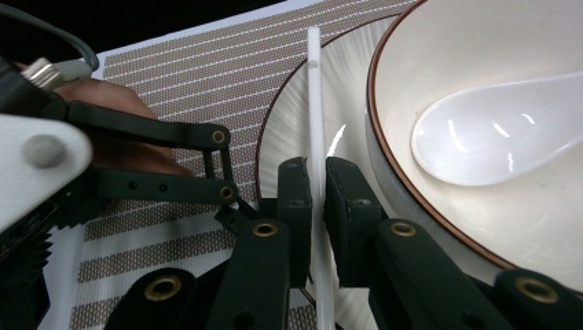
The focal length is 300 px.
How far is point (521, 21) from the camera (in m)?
0.12
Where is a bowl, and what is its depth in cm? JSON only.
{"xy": [459, 44], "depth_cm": 12.3}
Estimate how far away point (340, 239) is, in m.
0.08
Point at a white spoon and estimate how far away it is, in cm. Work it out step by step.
Position in the image: (497, 128)
Edge pixels: (493, 85), (507, 179)
Size in pixels = sqrt((507 - 493)^2 + (179 - 85)^2) = 95 px
True size ≈ 4.0 cm
Distance from the camera = focal length * true size / size in pixels = 300 * 4.0 / 95 = 12.6 cm
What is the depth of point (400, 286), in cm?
5.5
